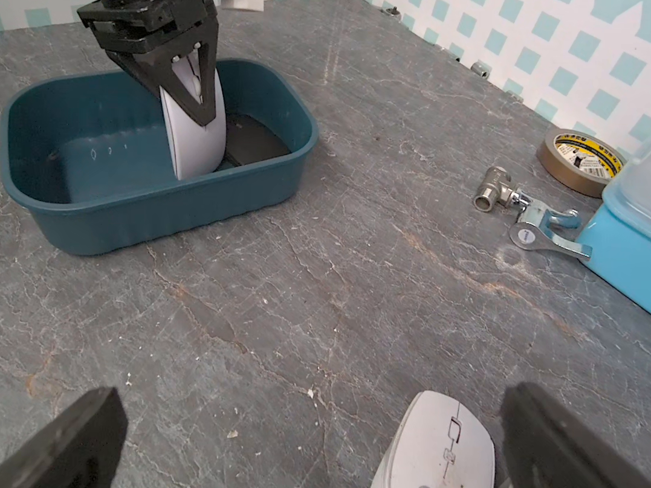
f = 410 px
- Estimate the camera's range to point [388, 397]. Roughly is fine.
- Roughly 0.30 m.
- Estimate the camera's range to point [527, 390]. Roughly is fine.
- Roughly 0.09 m.
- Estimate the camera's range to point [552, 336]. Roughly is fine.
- Roughly 0.35 m.
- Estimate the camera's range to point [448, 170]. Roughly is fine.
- Roughly 0.47 m.
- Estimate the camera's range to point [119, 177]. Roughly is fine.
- Roughly 0.37 m.
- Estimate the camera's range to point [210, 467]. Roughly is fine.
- Roughly 0.25 m.
